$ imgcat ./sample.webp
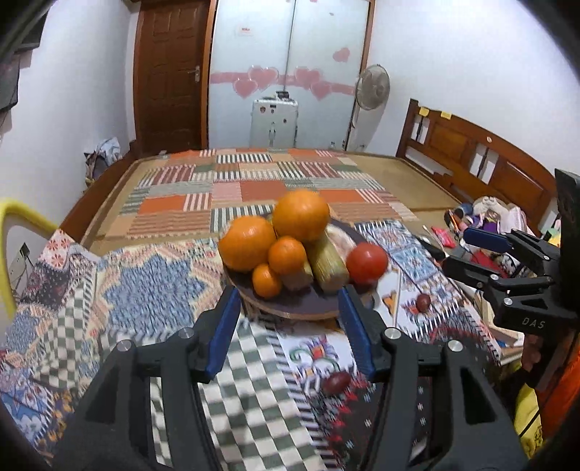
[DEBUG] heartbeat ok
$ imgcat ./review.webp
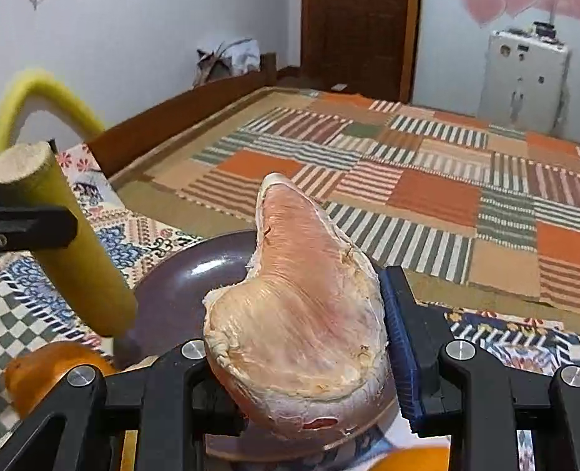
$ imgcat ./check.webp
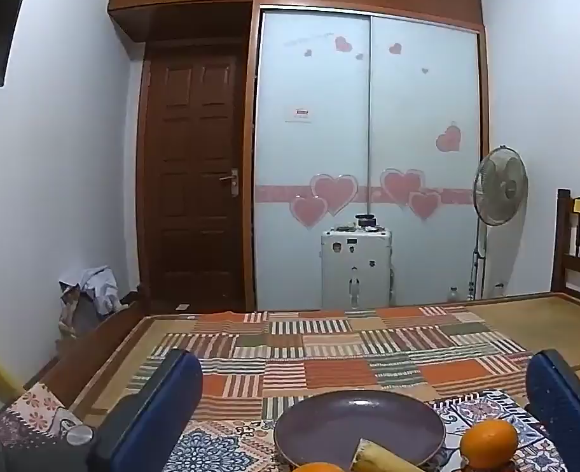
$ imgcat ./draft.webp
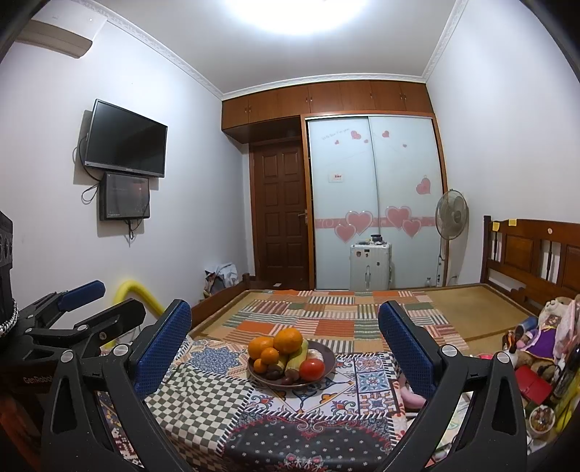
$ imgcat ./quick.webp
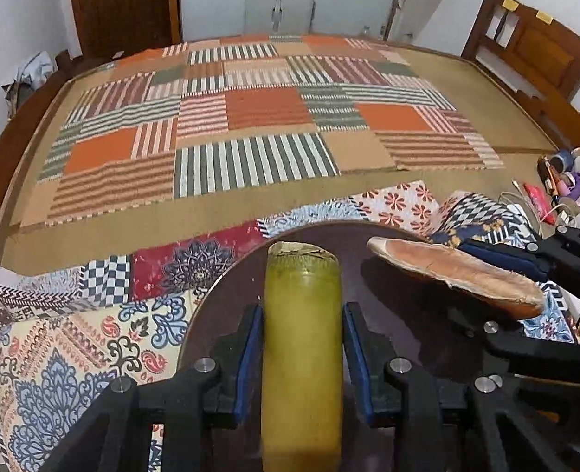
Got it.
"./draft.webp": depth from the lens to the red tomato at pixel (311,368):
368 mm
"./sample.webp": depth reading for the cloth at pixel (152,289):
230 mm
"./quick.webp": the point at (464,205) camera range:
343 mm
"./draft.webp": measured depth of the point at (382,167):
2101 mm
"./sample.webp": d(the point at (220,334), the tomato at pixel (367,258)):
180 mm
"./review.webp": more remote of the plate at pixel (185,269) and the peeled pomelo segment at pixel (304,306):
The plate
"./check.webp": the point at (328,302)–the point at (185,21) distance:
2132 mm
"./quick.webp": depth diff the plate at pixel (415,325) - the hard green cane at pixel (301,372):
63 mm
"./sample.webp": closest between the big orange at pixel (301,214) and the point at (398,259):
The big orange at pixel (301,214)
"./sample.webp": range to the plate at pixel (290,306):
222 mm
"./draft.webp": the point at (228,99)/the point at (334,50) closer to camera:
The point at (334,50)
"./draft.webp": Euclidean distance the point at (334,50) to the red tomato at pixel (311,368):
2490 mm
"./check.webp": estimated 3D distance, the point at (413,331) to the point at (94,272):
1659 mm
